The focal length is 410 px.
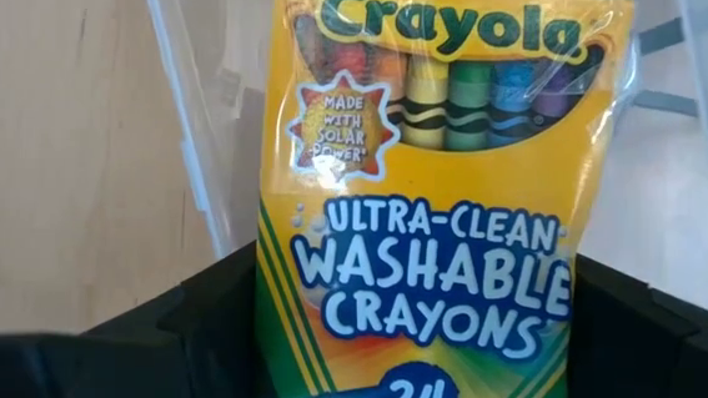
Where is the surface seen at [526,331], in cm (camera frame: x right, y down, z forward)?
(3.4, 2.6, 8.0)

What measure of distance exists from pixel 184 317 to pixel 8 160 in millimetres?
123

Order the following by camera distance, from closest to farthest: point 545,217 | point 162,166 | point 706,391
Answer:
point 706,391
point 545,217
point 162,166

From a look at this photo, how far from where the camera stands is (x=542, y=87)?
0.081 m

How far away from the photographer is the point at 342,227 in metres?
0.081

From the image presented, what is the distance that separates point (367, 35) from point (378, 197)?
3.3 cm

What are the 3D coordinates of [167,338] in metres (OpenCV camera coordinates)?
(-0.028, 0.021, 0.060)

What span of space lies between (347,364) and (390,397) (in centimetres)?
1.0

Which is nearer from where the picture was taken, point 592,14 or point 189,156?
point 592,14

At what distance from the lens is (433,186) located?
3.17 inches

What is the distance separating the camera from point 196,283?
0.078 metres

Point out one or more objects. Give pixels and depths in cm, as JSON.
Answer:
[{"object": "yellow-green crayon box", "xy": [430, 181], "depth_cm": 8.0}]

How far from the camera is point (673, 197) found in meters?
0.282

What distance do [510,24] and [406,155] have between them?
0.034 metres

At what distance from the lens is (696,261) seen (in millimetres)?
290

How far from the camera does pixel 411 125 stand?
81mm

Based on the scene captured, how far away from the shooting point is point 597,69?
81 millimetres

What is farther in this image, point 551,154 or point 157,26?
point 157,26
